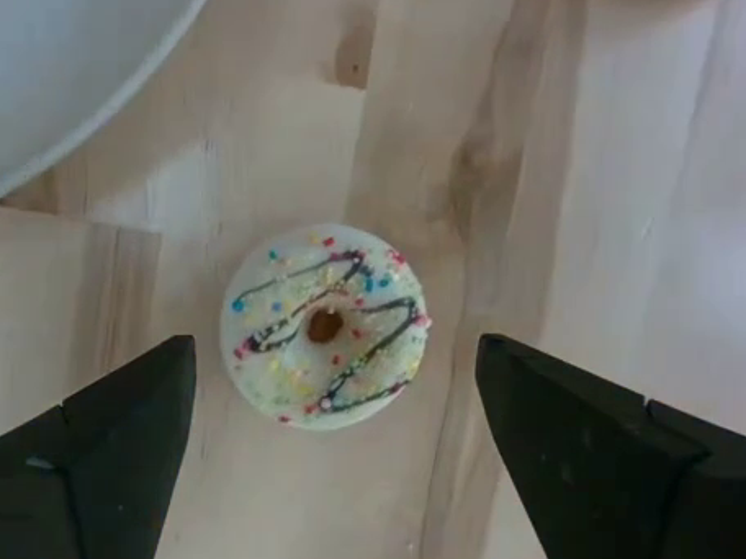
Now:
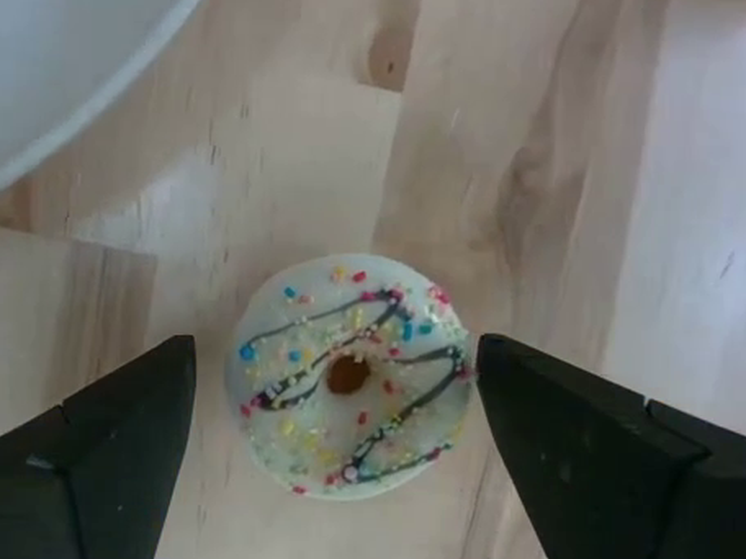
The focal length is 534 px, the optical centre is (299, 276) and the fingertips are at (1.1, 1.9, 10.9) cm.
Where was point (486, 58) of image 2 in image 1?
[435, 58]
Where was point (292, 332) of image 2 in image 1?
[274, 287]
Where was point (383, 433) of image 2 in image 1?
[352, 371]
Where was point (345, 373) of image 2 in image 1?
[322, 325]
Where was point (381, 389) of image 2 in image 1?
[351, 335]
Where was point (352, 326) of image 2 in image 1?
[324, 281]
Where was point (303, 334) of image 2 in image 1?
[283, 288]
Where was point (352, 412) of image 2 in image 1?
[328, 356]
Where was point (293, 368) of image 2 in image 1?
[276, 317]
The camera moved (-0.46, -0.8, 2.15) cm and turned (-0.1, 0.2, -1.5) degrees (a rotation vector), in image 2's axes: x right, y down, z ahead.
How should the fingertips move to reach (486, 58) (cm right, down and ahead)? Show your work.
In image 1: (435, 58)
Lens distortion: small
Without the rotation = (435, 58) rotated by (0.1, -0.2, 1.5) degrees = (439, 61)
Shift in x = 439 - 486 = -47 px
Pixels from centre = 439 - 299 = 140 px
Depth = (focal length * move right - pixels from centre * move ahead) / shift = (534 * (-0.46) - 140 * 2.15) / (-47) = (-245.64 - 301) / (-47) = -546.64 / (-47) = 11.6 cm
Right of the camera = (x - centre x) * depth / focal length = (486 - 299) * 11.6 / 534 = 4.1 cm
Down from the camera = (y - centre y) * depth / focal length = (58 - 276) * 11.6 / 534 = -4.7 cm
Offset = (right, down, depth) - fingertips = (4.1, -4.7, 11.6) - (1.1, 1.9, 10.9) = (3.0, -6.6, 0.7) cm
Between the fingers? no
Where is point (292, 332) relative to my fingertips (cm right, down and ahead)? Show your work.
In image 1: (274, 287)
Lens distortion: small
Without the rotation = (274, 287) rotated by (0.1, -0.2, 1.5) degrees = (272, 285)
Shift in y = 285 - 332 = -47 px
Pixels from centre = 285 - 276 = 9 px
Depth = (focal length * move down - pixels from centre * move ahead) / shift = (534 * (-0.8) - 9 * 2.15) / (-47) = (-427.2 - 19.35) / (-47) = -446.55 / (-47) = 9.5 cm
Right of the camera = (x - centre x) * depth / focal length = (292 - 299) * 9.5 / 534 = -0.1 cm
Down from the camera = (y - centre y) * depth / focal length = (332 - 276) * 9.5 / 534 = 1.0 cm
Offset = (right, down, depth) - fingertips = (-0.1, 1.0, 9.5) - (1.1, 1.9, 10.9) = (-1.2, -0.9, -1.4) cm
Between the fingers? maybe
